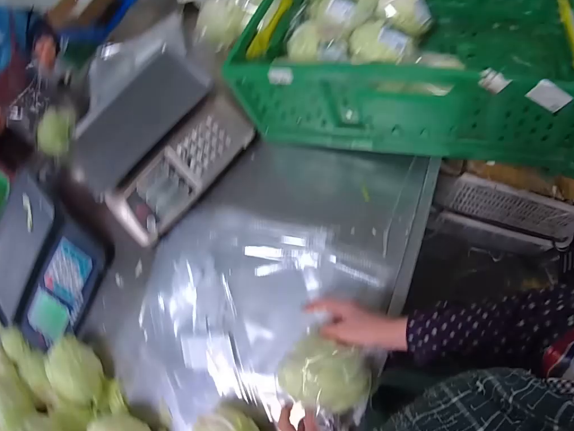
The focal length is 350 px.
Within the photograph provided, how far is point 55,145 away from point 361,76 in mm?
813

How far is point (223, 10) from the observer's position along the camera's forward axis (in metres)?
0.75

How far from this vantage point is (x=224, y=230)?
667mm

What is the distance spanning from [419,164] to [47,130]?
3.091ft

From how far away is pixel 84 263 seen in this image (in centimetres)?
66.4

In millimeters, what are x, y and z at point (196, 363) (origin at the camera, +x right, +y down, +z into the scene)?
(-173, 272, 583)

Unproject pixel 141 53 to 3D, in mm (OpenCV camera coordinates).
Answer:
(-470, -468, 921)

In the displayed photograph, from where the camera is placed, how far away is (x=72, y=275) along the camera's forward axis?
0.65m

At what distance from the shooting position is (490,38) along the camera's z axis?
0.63 m

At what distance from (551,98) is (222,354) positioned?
65.1cm

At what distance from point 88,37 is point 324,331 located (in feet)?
4.34

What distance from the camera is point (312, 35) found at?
63.7 cm

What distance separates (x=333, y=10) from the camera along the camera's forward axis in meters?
0.63

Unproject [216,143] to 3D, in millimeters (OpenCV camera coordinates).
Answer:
(-146, -142, 688)

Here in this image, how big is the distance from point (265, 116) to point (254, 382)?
48.3cm

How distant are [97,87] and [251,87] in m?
0.65

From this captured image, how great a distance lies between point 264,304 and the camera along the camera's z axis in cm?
59.2

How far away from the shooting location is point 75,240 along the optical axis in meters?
0.66
